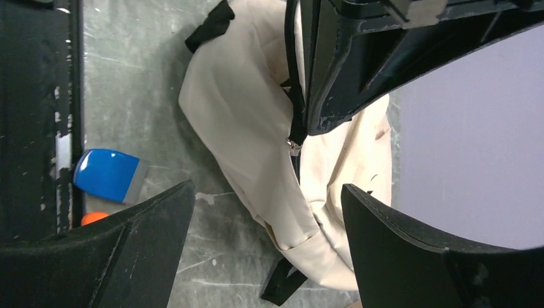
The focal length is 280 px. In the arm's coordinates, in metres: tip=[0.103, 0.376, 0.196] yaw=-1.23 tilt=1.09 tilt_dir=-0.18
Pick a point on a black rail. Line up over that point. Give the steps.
Black rail: pixel (35, 115)
Where the gripper would land: (146, 171)
Offset right in the picture ≈ -0.088 m
Offset up in the picture ≈ 0.048 m
Picture right, in the arm's axes = (cos(yaw), sin(yaw)) = (cos(-1.23), sin(-1.23)) = (0.334, -0.942)
Picture up, in the arm's axes = (-sin(yaw), cos(yaw)) = (0.942, 0.334)
Move = offset right × picture right + offset up × picture up = -0.088 × (0.334, -0.942) + 0.048 × (0.942, 0.334) = (0.016, 0.099) m
Target = tip + move = (0.103, 0.376) + (0.016, 0.099) = (0.119, 0.475) m
Distance to move = √(0.016² + 0.099²) = 0.100 m
Lined up before moving (within 0.02 m)? 0.100 ≥ 0.02, so no
